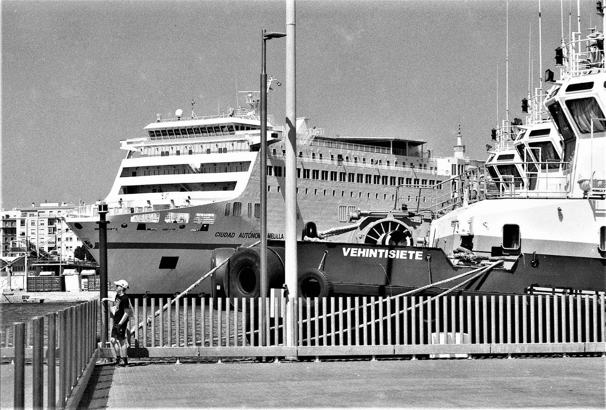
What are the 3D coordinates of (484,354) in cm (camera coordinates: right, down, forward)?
(292, 240, 1353)

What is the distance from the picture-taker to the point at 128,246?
138 feet

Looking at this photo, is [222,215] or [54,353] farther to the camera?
[222,215]

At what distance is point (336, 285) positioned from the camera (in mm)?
19078

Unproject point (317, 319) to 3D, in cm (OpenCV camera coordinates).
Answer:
(23, 180, 1320)

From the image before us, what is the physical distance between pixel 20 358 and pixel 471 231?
1596cm

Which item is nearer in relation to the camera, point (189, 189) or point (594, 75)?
point (594, 75)

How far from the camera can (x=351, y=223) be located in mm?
51719

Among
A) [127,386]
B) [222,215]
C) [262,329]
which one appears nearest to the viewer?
[127,386]

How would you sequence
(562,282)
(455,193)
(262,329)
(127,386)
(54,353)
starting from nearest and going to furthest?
(54,353)
(127,386)
(262,329)
(562,282)
(455,193)

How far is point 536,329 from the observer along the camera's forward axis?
1524 centimetres

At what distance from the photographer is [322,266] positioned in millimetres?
19375

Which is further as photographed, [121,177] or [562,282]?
[121,177]

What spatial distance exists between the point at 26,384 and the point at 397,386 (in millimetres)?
5429

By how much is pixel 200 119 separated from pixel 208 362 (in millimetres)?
39683

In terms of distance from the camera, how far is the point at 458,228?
20.6m

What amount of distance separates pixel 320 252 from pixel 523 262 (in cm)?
458

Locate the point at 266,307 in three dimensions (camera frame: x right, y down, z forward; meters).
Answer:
(-0.58, 1.61, 13.23)

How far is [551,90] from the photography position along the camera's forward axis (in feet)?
73.7

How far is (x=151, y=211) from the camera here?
42.9 meters

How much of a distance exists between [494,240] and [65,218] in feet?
94.8

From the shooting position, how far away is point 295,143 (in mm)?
13773

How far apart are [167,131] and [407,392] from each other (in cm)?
4303
